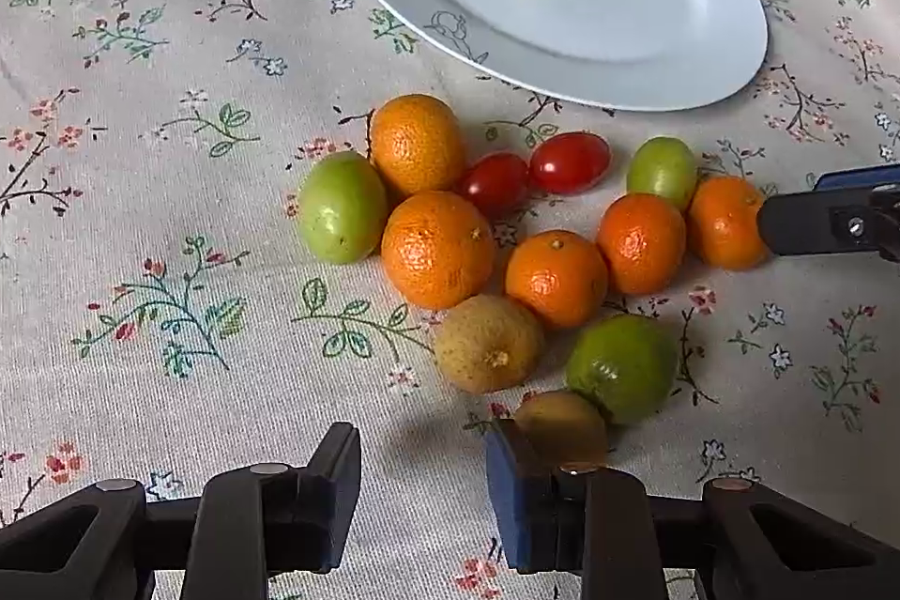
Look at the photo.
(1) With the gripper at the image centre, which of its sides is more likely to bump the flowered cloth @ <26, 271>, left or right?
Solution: Left
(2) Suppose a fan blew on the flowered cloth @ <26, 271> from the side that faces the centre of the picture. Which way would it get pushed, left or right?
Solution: Left
